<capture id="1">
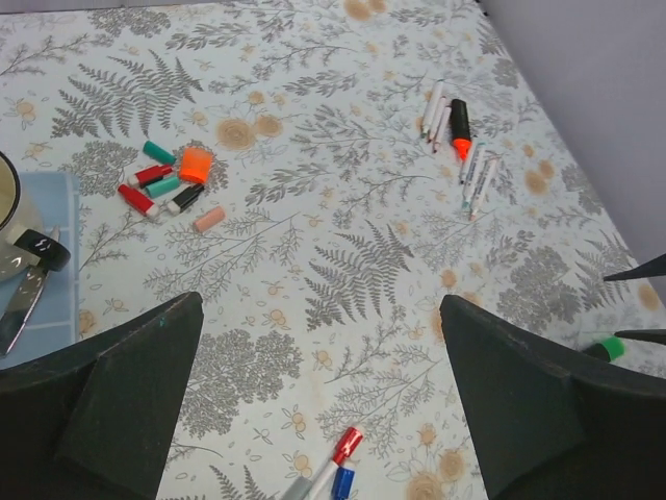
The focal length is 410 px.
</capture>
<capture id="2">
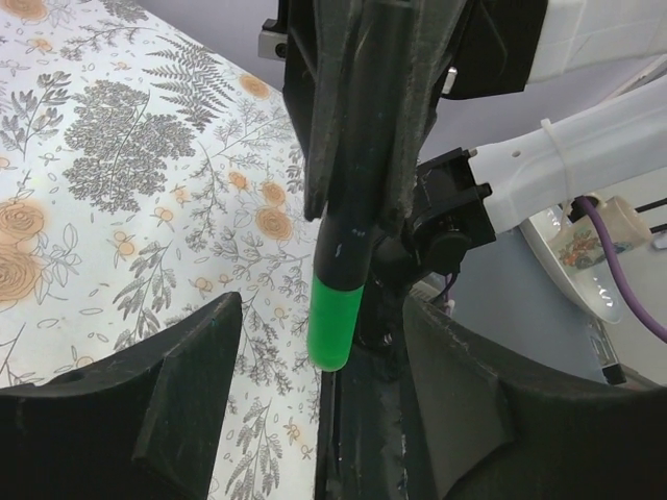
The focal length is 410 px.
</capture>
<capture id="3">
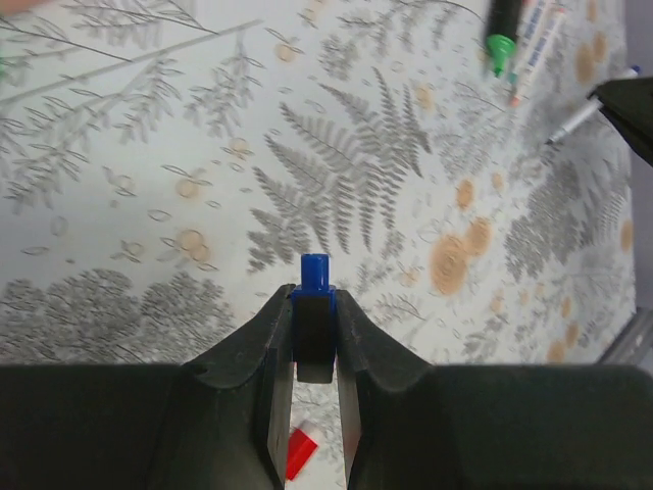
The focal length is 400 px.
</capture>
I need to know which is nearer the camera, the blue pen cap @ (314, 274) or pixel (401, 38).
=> the blue pen cap @ (314, 274)
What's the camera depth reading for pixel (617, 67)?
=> 17.6 inches
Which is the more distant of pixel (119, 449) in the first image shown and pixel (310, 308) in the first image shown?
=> pixel (310, 308) in the first image shown
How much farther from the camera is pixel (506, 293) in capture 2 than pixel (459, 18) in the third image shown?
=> 12.2 inches
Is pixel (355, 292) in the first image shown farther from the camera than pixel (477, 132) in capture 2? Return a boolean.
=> false
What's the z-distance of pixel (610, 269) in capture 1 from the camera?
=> 23.0 inches
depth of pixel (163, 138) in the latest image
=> 6.9 inches
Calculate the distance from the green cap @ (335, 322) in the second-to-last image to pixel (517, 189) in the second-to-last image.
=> 10.6 inches
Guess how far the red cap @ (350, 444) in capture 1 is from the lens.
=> 14.4 inches
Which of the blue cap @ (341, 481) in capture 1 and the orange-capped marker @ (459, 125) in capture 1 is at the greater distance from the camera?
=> the orange-capped marker
